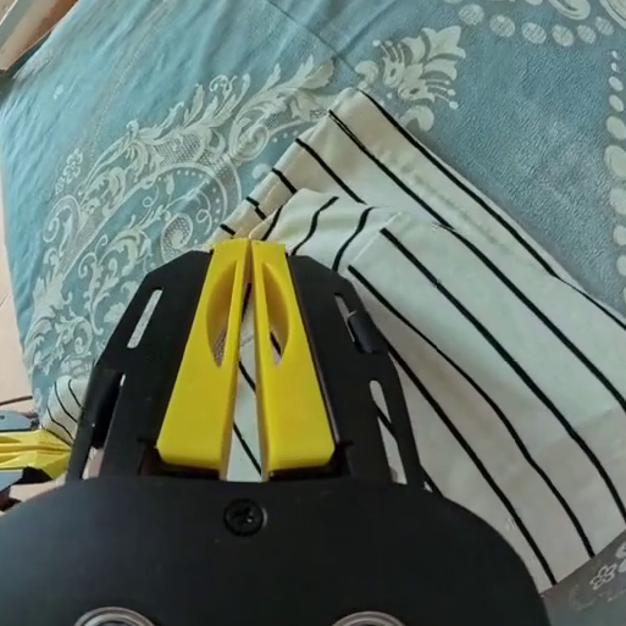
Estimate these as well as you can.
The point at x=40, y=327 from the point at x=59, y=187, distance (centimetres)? 16.4 cm
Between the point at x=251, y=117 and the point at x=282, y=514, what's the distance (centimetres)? 25.0 cm
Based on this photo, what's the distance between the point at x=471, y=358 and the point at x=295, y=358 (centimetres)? 11.7 cm
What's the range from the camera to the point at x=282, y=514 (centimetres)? 5.1 cm
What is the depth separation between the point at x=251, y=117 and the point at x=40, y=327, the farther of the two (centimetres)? 6.3 cm
